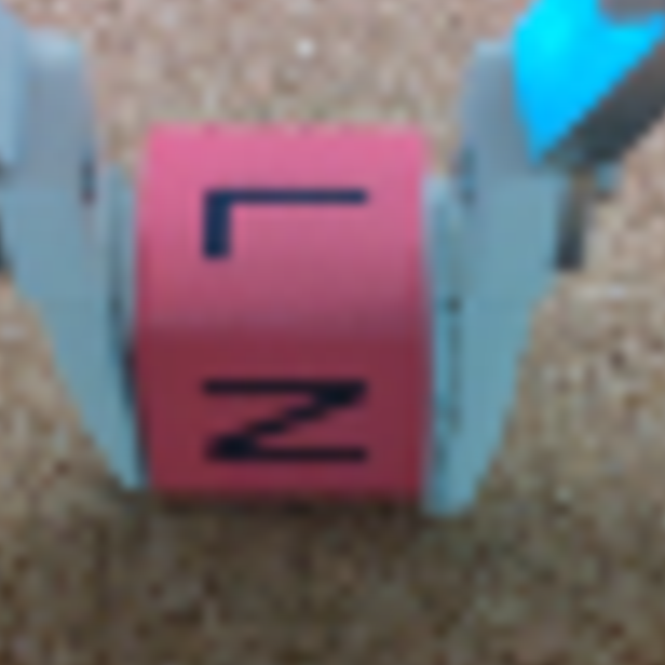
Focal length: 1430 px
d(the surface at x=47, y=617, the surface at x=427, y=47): 12.6 cm
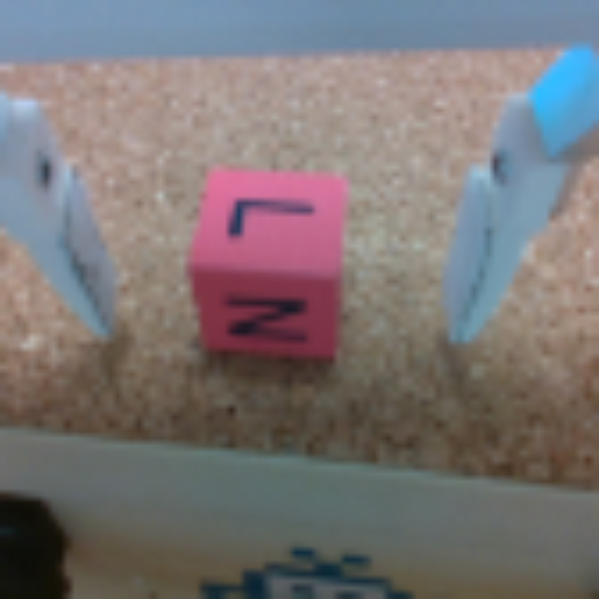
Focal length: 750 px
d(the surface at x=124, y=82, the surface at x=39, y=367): 12.8 cm
